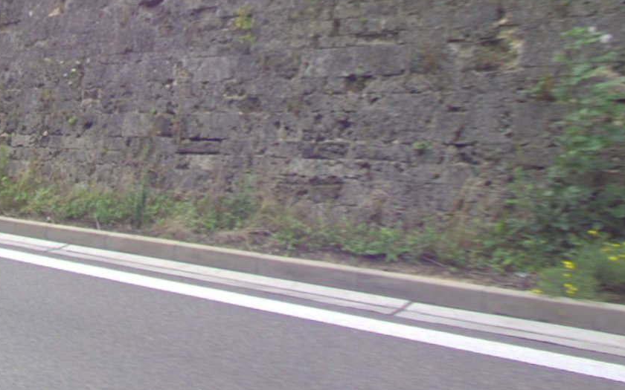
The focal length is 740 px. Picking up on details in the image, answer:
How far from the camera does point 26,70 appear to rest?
10.7 metres

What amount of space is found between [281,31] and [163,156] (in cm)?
209

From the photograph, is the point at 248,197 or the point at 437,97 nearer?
the point at 437,97

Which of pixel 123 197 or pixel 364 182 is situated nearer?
pixel 364 182

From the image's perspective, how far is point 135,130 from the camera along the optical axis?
9263mm

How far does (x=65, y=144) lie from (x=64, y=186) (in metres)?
0.62

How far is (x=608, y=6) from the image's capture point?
6810 mm

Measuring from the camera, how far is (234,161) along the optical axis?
27.5ft

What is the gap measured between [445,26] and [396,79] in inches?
26.5

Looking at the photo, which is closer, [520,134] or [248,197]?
[520,134]

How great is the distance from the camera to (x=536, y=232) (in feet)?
21.9

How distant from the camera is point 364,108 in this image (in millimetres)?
7759

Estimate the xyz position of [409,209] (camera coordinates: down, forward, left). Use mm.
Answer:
(114, 7267, -861)

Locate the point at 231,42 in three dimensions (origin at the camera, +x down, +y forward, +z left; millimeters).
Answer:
(-1752, 8742, 955)

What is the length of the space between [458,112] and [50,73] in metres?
6.07

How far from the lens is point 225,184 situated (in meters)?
8.35

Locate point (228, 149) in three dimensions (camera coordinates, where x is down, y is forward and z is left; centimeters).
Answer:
(-49, 847, 95)

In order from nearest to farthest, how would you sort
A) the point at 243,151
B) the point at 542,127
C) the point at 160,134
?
the point at 542,127 → the point at 243,151 → the point at 160,134

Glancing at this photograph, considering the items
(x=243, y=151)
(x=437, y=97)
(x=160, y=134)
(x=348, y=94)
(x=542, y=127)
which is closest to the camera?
(x=542, y=127)

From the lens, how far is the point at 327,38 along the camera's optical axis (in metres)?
8.15

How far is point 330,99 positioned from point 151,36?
2.88 m

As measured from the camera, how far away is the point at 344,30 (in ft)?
26.4

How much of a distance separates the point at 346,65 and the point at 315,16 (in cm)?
70
